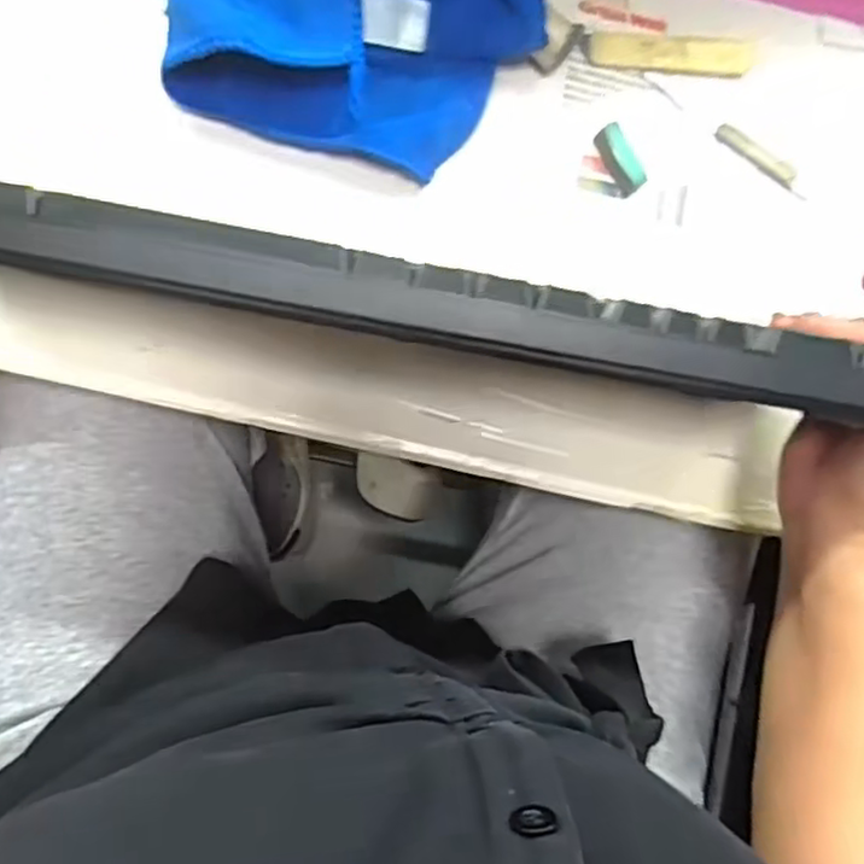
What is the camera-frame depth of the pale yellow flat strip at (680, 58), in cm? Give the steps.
Edges: (583, 48), (756, 60)
True size parallel to the image plane ≈ 9.9 cm
Size in the image = √((756 − 583)² + (60 − 48)²) = 173 px
Focal length ≈ 800 px
Depth = focal length × true size ÷ size in the image = 800 × 9.9 ÷ 173 = 45.8 cm
